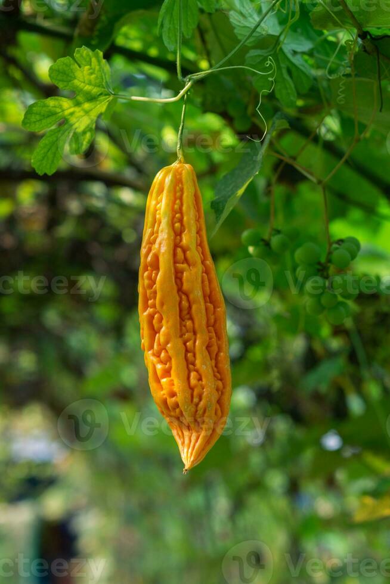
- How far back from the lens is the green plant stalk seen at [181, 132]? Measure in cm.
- approximately 49.4 cm
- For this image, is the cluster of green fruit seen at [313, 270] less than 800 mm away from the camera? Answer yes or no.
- yes
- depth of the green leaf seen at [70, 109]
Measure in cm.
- approximately 53.0 cm
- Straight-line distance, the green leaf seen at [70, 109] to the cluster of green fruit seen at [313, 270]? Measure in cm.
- approximately 19.9 cm
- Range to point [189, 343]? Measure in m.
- approximately 0.484 m
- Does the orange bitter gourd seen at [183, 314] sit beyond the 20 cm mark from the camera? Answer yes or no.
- yes
